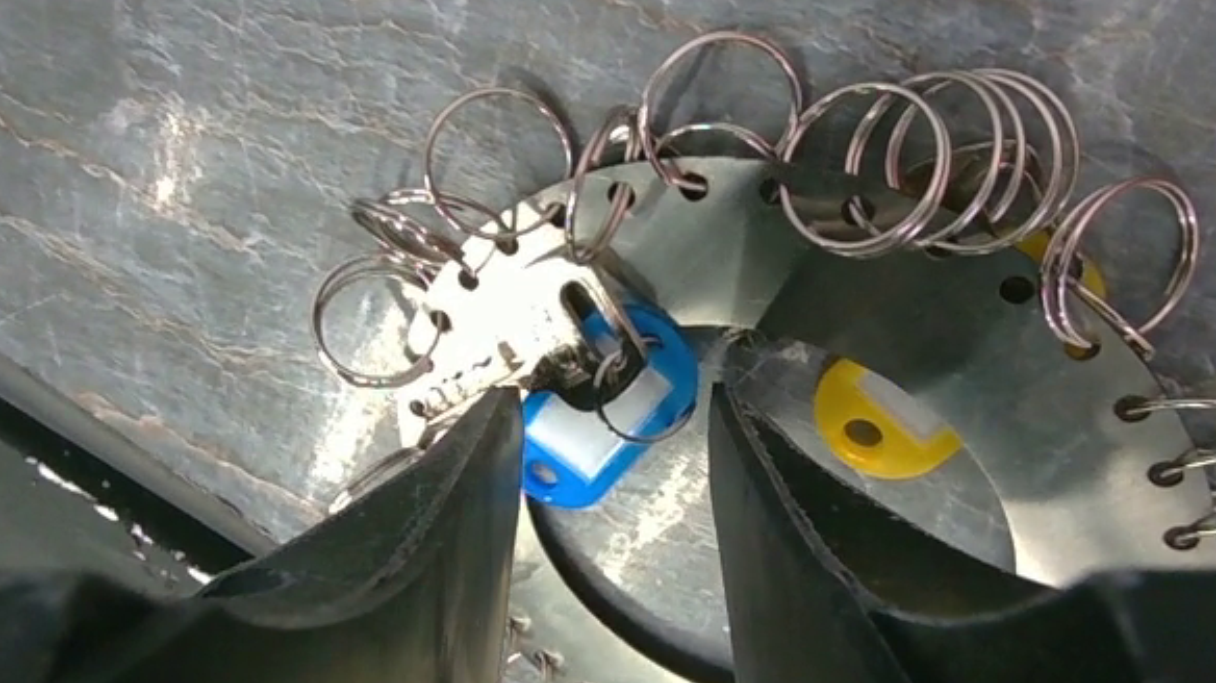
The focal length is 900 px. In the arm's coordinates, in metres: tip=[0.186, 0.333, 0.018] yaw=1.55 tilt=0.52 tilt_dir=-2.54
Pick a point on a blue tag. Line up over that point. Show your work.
Blue tag: pixel (577, 457)
Going straight down, the gripper lands at: (614, 410)
Error right in the image ≈ -0.007 m
Error up in the image ≈ -0.011 m
Image right, in the arm's axes = (cos(yaw), sin(yaw)) = (cos(1.55), sin(1.55)) = (0.021, 1.000)
Image up, in the arm's axes = (-sin(yaw), cos(yaw)) = (-1.000, 0.021)
Move = error right × image right + error up × image up = -0.007 × (0.021, 1.000) + (-0.011) × (-1.000, 0.021) = (0.011, -0.007) m
Target = tip + move = (0.186, 0.333) + (0.011, -0.007) = (0.197, 0.326) m
Distance to move = √(0.011² + (-0.007)²) = 0.013 m
Lined up before moving (within 0.02 m)? 0.013 < 0.02, so yes
